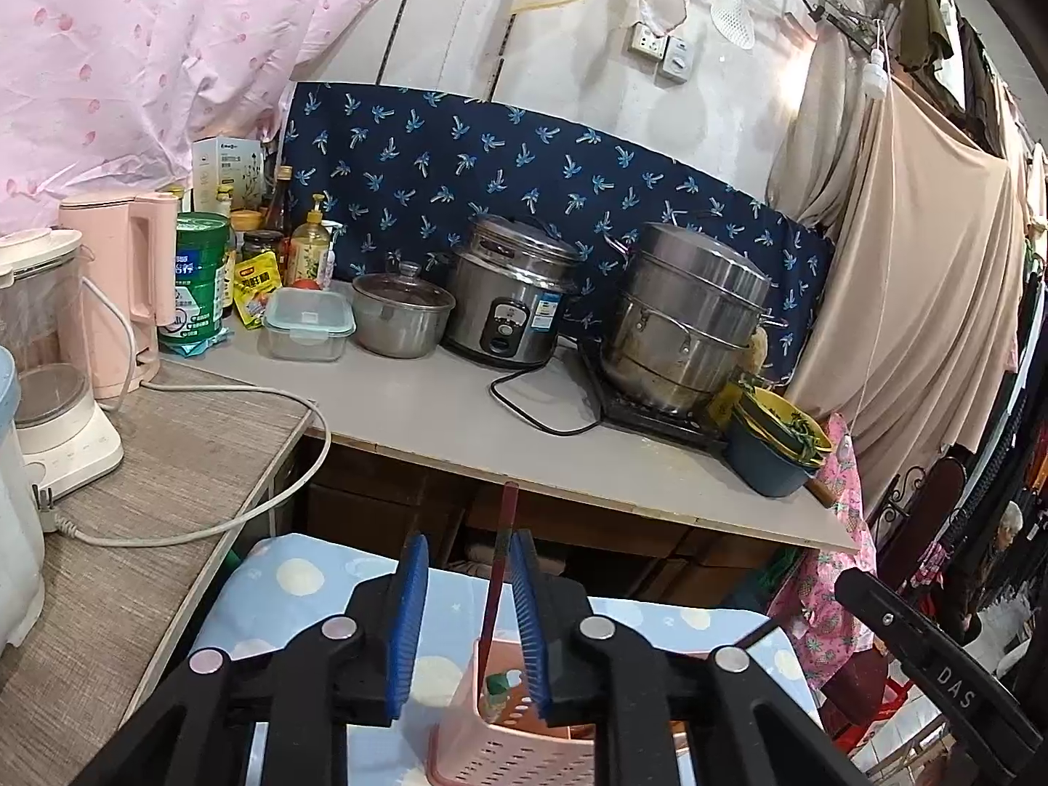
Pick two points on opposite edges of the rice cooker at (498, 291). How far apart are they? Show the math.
Actual size ≈ 22.0 cm
Edges: (449, 277), (561, 310)
Size in pixels = √((561 - 449)² + (310 - 277)²) = 117 px
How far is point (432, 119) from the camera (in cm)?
84.0
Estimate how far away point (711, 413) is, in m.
0.87
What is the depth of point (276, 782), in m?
0.04
